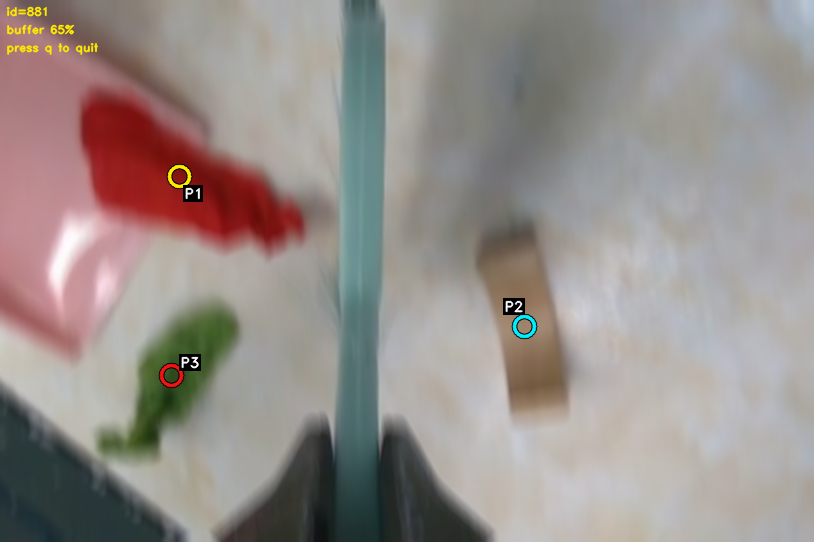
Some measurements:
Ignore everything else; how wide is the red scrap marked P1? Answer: 41 millimetres
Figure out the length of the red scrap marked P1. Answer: 103 millimetres
